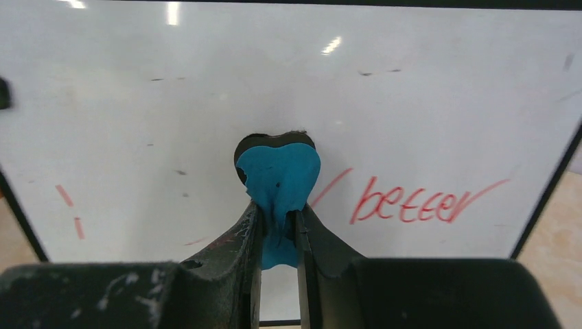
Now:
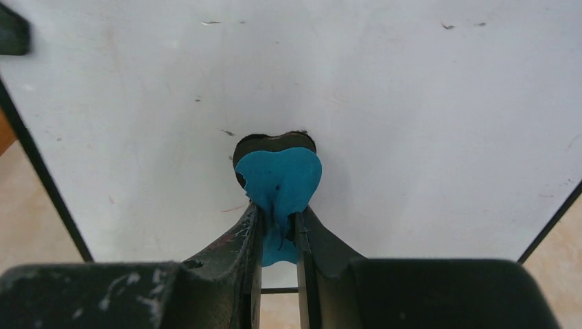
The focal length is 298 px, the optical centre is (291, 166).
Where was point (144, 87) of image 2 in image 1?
[107, 133]
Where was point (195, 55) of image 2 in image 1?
[147, 101]
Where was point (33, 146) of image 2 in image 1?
[14, 197]
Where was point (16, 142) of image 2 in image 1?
[2, 199]
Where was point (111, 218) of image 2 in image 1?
[93, 256]
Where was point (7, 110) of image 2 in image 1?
out of view
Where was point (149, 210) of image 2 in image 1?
[127, 244]
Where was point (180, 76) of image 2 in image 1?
[136, 120]
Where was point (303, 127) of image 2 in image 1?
moved
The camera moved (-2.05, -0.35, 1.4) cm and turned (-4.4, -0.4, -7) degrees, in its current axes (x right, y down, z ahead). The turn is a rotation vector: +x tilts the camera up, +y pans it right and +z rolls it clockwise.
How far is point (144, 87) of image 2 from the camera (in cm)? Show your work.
Match in image 1: (107, 133)
Lens distortion: small
Without the rotation = (107, 133) rotated by (4.4, 0.4, 7) degrees = (114, 87)
Disparity in x = 114 - 144 = -30 px
Pixels from centre = 114 - 291 = -177 px
Depth = (focal length × move right - pixels from centre × move ahead) / disparity = (298 × (-2.05) - (-177) × 1.4) / (-30) = (-610.9 - (-247.8)) / (-30) = -363.1 / (-30) = 12.1 cm
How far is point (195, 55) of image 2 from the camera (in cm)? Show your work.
Match in image 1: (147, 101)
Lens distortion: small
Without the rotation = (147, 101) rotated by (4.4, 0.4, 7) degrees = (157, 59)
Disparity in x = 157 - 195 = -38 px
Pixels from centre = 157 - 291 = -134 px
Depth = (focal length × move right - pixels from centre × move ahead) / disparity = (298 × (-2.05) - (-134) × 1.4) / (-38) = (-610.9 - (-187.6)) / (-38) = -423.3 / (-38) = 11.1 cm
